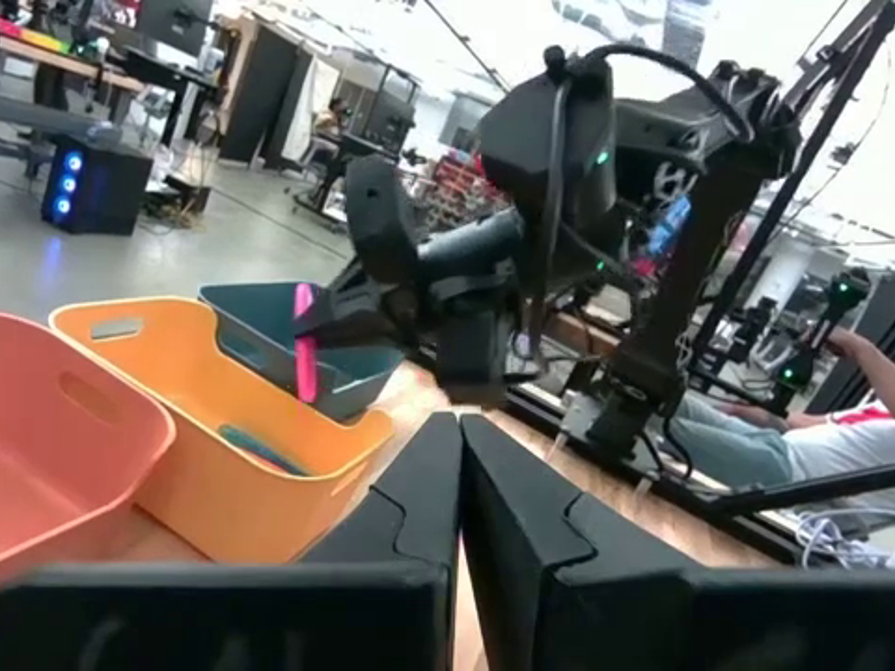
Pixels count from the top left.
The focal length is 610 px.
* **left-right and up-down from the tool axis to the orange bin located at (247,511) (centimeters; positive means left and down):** (+9.5, +13.4)
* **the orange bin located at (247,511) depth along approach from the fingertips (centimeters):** 16.7
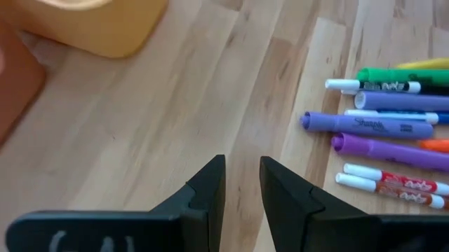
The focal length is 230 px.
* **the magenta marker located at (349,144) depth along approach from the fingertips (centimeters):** 8.9
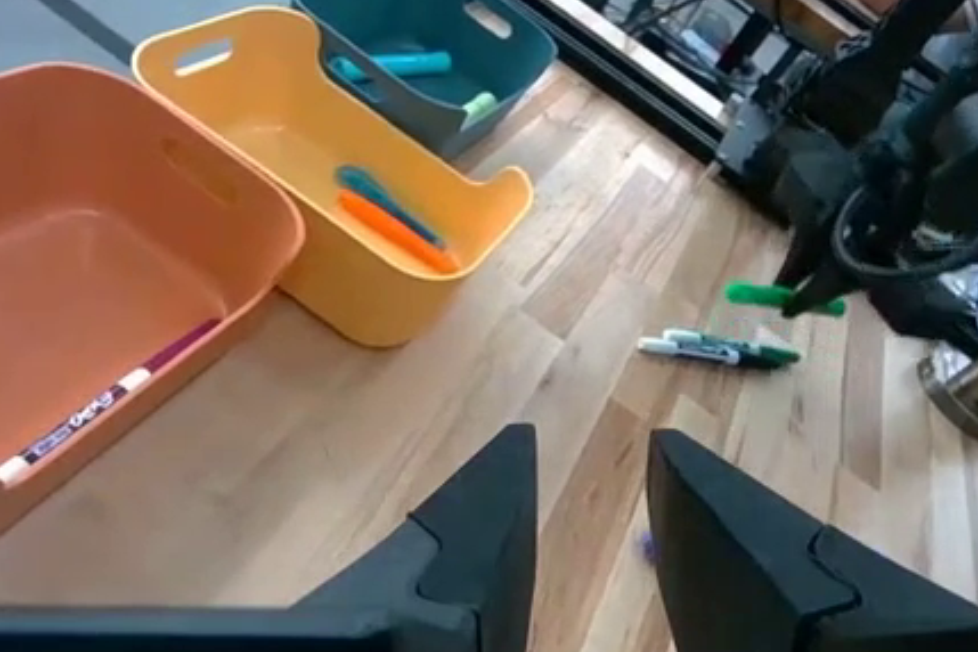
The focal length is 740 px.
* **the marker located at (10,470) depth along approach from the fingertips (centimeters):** 11.3
